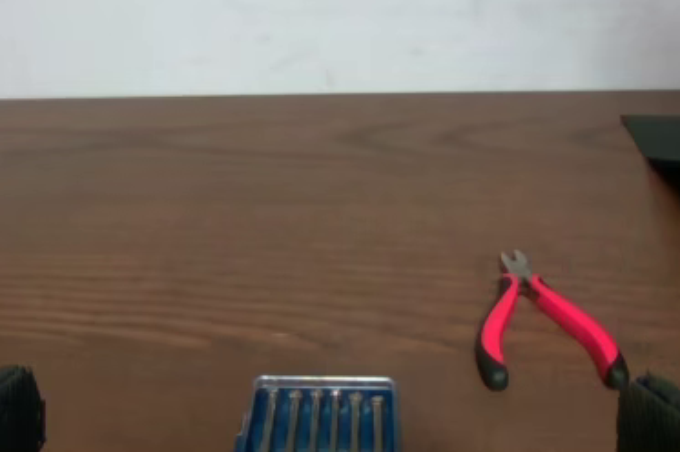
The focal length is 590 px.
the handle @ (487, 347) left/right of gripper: right
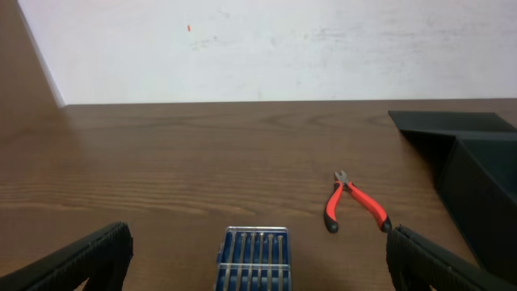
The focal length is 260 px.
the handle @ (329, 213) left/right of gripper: right
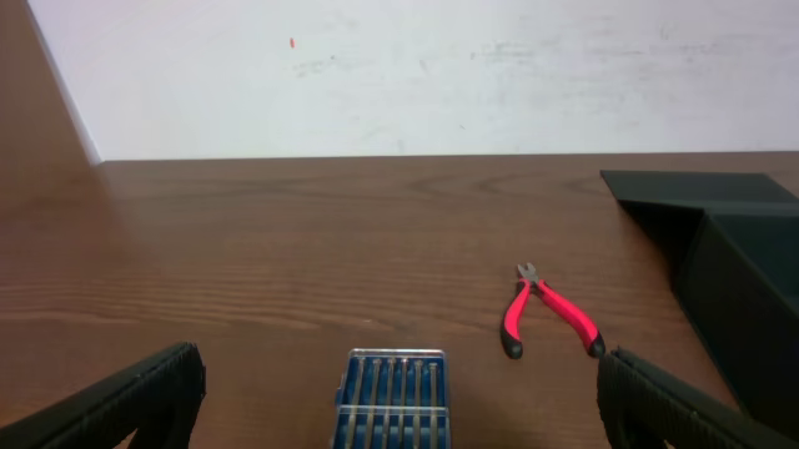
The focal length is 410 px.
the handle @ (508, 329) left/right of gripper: right
